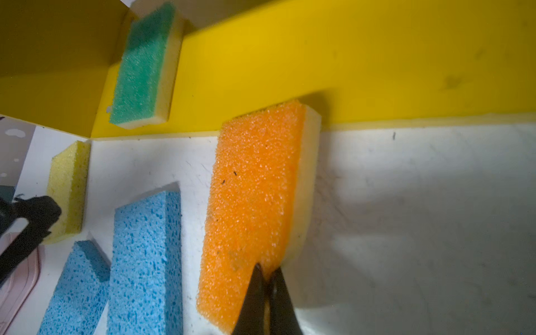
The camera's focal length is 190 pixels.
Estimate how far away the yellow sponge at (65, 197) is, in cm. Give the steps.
Physical size ≈ 12.3 cm
Edges: (61, 240), (71, 145)
Apparent size = √((71 - 61)² + (240 - 145)²) = 96 px
Distance = focal length × physical size / apparent size = 190 × 12.3 / 96 = 24.3 cm
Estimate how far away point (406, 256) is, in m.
0.096
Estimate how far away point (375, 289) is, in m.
0.100
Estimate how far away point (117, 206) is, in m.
0.219
